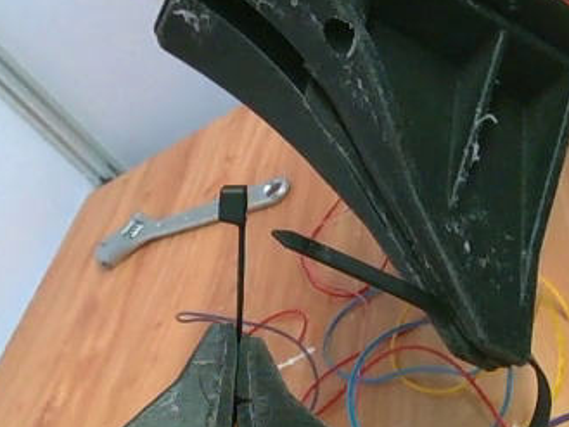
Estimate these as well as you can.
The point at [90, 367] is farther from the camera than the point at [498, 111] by 37cm.
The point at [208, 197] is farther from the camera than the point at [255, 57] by 45cm.
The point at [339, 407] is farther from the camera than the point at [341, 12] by 19cm.
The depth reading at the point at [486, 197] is 16cm.
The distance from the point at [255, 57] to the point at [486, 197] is 7cm.
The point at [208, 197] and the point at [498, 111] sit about 47cm from each other.
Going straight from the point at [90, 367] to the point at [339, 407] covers 27cm.
